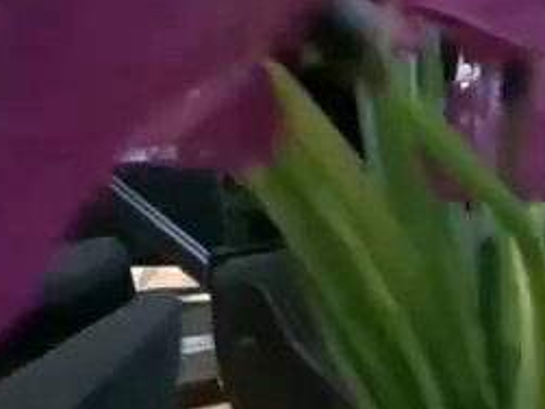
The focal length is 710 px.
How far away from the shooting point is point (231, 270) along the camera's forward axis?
154 mm

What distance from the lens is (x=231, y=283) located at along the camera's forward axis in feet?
0.50

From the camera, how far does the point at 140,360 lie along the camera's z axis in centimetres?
8.6

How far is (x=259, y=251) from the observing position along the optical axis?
0.16m
